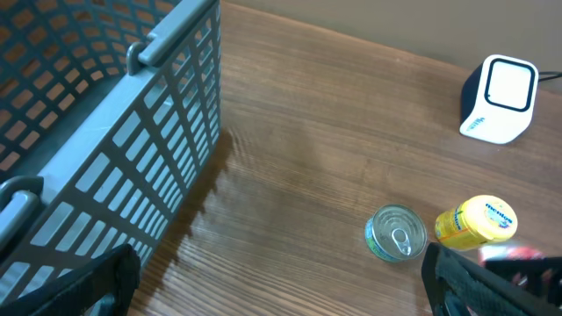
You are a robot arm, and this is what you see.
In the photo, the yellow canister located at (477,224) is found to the right of the gripper.
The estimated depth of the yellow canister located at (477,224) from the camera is 33.6 cm.
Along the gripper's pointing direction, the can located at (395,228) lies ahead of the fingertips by 23.4 cm.
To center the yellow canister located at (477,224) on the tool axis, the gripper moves 23.4 cm to the right and 14.6 cm down.
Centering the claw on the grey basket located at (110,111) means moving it 9.5 cm to the left and 2.6 cm up.
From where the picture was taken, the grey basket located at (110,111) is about 15.9 cm away.
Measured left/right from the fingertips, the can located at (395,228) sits 15.5 cm to the right.
